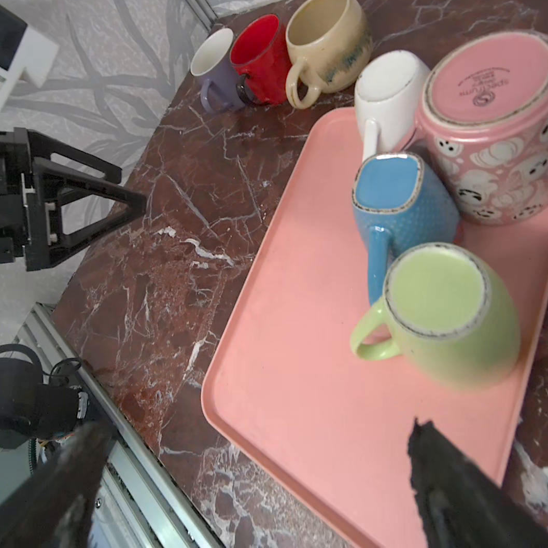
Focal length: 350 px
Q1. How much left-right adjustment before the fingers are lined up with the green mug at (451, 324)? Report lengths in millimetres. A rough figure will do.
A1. Right 114 mm.

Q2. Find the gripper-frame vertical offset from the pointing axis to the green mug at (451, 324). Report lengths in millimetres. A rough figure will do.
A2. Down 41 mm.

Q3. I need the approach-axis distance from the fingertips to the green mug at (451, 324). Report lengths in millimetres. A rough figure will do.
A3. 93 mm.

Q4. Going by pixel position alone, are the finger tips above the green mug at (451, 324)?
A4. No.

